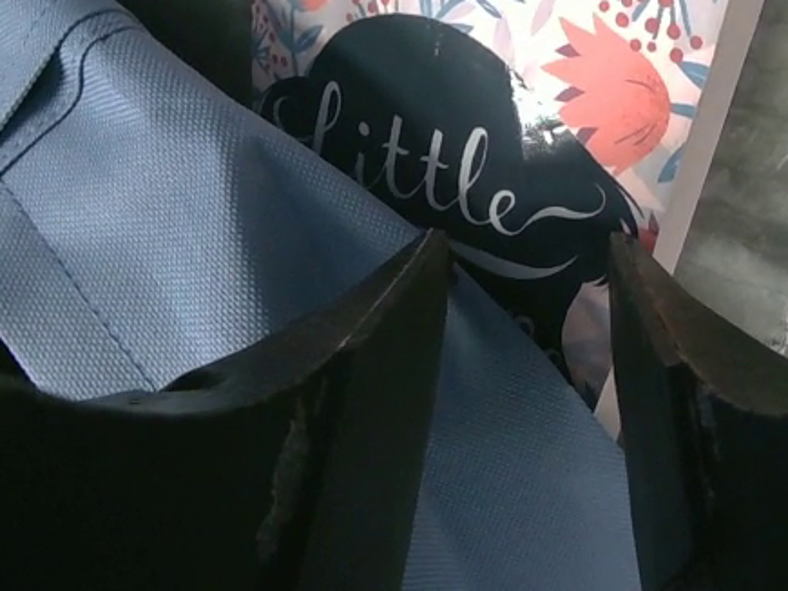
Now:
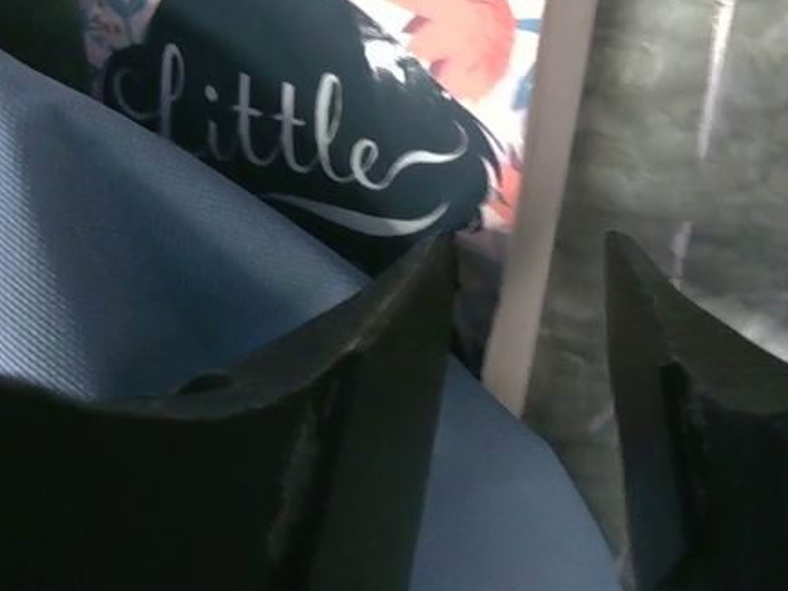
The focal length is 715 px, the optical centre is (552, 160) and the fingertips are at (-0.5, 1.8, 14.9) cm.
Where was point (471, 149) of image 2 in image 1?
[609, 210]
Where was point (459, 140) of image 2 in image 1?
[597, 201]
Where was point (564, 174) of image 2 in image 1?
[684, 237]
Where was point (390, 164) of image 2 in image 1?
[526, 214]
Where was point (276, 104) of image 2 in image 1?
[424, 147]
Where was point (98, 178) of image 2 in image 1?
[284, 203]
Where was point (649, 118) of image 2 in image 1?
[775, 196]
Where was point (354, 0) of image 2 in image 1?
[513, 66]
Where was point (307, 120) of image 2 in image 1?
[451, 165]
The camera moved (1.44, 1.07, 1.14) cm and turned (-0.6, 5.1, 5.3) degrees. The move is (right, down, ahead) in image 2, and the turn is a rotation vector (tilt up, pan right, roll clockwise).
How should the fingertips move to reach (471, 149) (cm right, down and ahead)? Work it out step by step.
Same point in image 1: (609, 210)
Lens distortion: small
Corrected for the turn = (609, 210) rotated by (0.6, -5.1, -5.3) degrees = (549, 200)
Shift in x = 549 - 471 = 78 px
Pixels from centre = 549 - 552 = -3 px
Depth = (focal length * move right - pixels from centre * move ahead) / shift = (715 * 1.44 - (-3) * 1.14) / 78 = (1029.6 - (-3.42)) / 78 = 1033.02 / 78 = 13.2 cm
Right of the camera = (x - centre x) * depth / focal length = (471 - 552) * 13.2 / 715 = -1.5 cm
Down from the camera = (y - centre y) * depth / focal length = (149 - 160) * 13.2 / 715 = -0.2 cm
From the fingertips = (right, down, depth) - fingertips = (-1.5, -0.2, 13.2) - (-0.5, 1.8, 14.9) = (-1.0, -2.0, -1.7) cm
Between the fingers? no
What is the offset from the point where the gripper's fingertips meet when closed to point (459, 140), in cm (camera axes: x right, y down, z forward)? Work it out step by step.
Same point in image 1: (597, 201)
Lens distortion: small
Corrected for the turn = (597, 201) rotated by (0.6, -5.1, -5.3) degrees = (537, 192)
Shift in x = 537 - 459 = 78 px
Pixels from centre = 537 - 552 = -15 px
Depth = (focal length * move right - pixels from centre * move ahead) / shift = (715 * 1.44 - (-15) * 1.14) / 78 = (1029.6 - (-17.1)) / 78 = 1046.7 / 78 = 13.4 cm
Right of the camera = (x - centre x) * depth / focal length = (459 - 552) * 13.4 / 715 = -1.7 cm
Down from the camera = (y - centre y) * depth / focal length = (140 - 160) * 13.4 / 715 = -0.4 cm
From the fingertips = (right, down, depth) - fingertips = (-1.7, -0.4, 13.4) - (-0.5, 1.8, 14.9) = (-1.2, -2.2, -1.5) cm
Between the fingers? no
